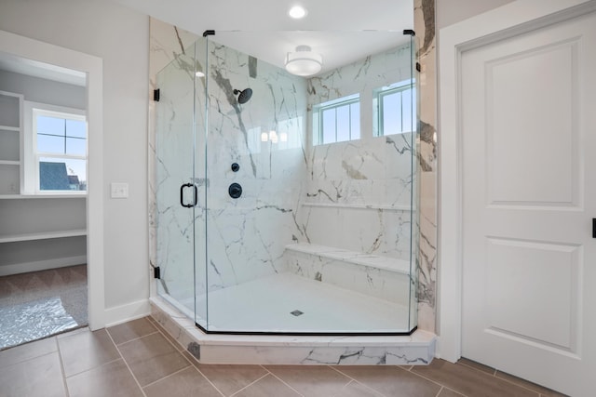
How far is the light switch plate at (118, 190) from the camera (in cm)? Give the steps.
Edge pixels: (110, 190), (128, 190)
Actual span: about 14.8 cm
Span in the image = 128 - 110 = 18 px
Focal length: about 280 px
Distance = focal length * actual span / span in the image = 280 * 14.8 / 18 = 230.2 cm
